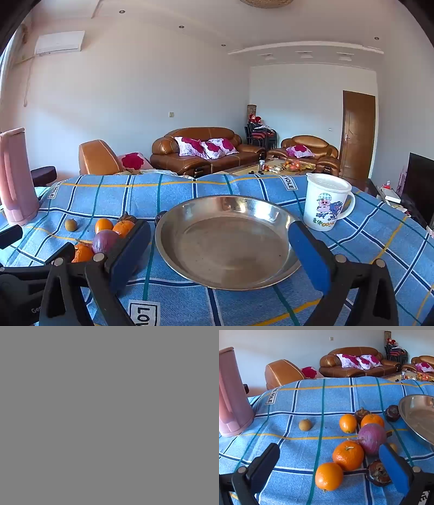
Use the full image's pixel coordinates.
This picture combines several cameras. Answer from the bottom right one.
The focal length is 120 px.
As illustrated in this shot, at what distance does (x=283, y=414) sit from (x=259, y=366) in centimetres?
216.1

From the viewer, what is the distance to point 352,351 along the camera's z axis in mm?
2552

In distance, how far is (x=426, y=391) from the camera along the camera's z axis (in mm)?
276

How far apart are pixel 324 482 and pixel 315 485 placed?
0.032m

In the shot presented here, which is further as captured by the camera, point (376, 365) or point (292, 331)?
point (376, 365)

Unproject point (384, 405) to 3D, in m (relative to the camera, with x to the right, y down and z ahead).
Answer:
(0.155, -0.031, 0.294)

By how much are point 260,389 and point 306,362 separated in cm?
112.4

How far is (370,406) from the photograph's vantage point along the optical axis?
29.8 centimetres

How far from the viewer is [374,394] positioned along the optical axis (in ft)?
0.991

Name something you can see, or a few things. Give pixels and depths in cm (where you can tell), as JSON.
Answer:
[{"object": "purple onion", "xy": [372, 439], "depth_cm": 16.6}, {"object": "pink kettle", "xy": [225, 393]}, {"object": "blue checked cloth", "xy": [297, 472], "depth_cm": 17.4}, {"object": "small brownish fruit", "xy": [305, 424], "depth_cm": 25.4}, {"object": "steel plate", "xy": [408, 406], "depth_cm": 26.6}]

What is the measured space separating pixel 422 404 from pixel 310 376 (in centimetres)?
176.6

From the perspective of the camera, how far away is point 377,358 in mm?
2896

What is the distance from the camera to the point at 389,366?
2.641 meters

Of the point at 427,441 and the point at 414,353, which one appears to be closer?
the point at 427,441

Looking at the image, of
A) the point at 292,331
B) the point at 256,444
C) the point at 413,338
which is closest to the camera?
the point at 256,444

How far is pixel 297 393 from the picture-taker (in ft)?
1.077

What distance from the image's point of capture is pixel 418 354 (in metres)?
2.637

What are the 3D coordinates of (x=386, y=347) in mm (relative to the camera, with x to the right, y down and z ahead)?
(2018, -2289, 3127)
